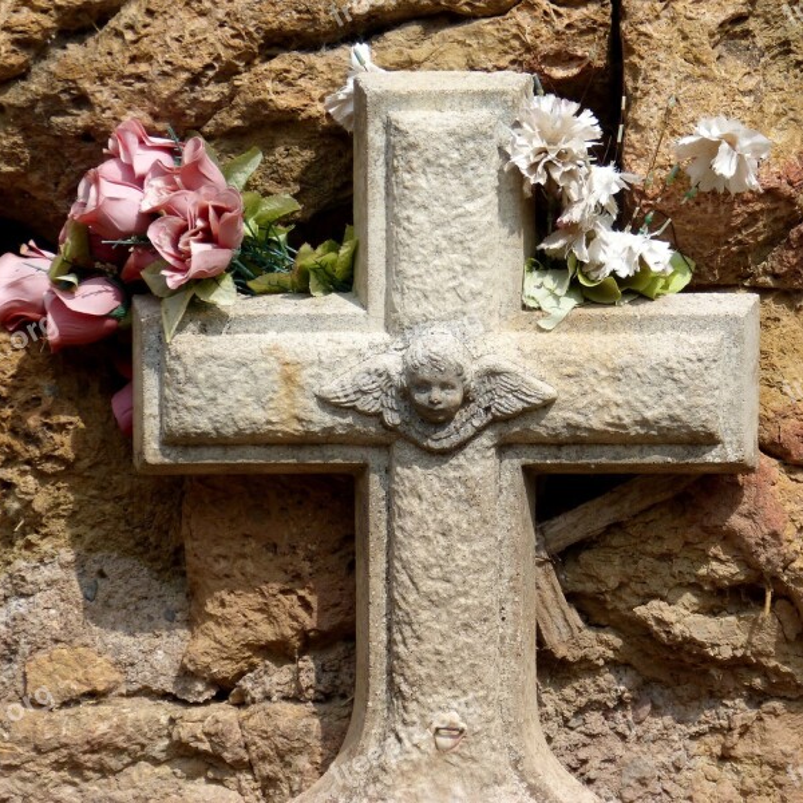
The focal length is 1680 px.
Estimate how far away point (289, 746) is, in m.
2.902
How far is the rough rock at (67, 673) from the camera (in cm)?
296.1
